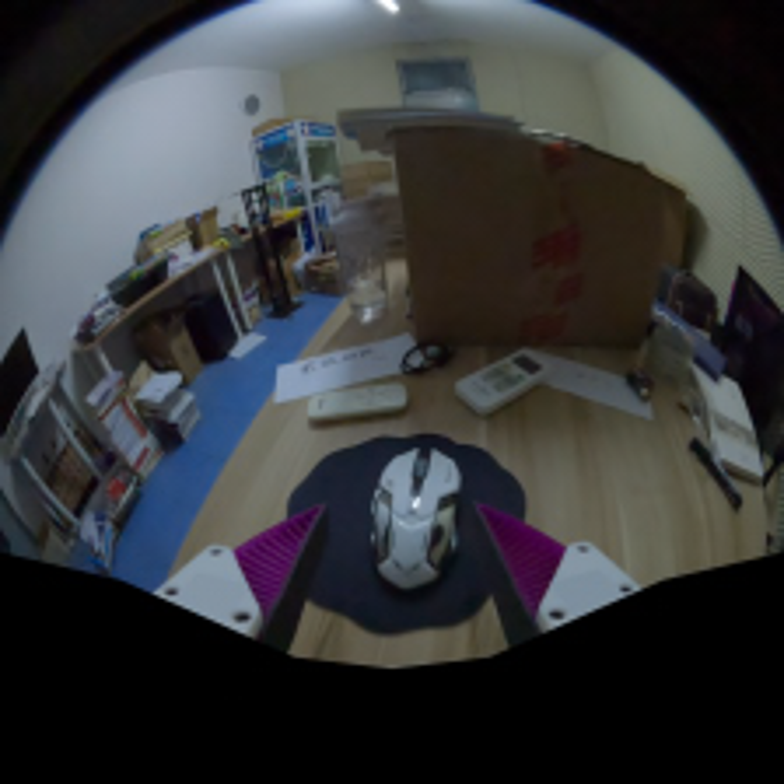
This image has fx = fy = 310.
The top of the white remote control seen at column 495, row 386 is 1.9 cm above the table.
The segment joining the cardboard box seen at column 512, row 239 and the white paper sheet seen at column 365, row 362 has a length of 26.6 cm.
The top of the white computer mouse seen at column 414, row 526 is 4.6 cm above the table.
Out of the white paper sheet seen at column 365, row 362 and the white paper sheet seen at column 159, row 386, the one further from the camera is the white paper sheet seen at column 159, row 386.
